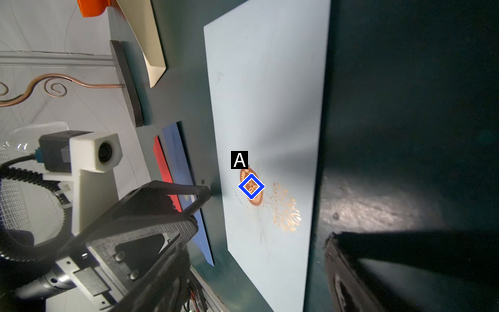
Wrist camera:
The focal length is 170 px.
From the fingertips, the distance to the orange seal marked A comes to 2.1 inches.
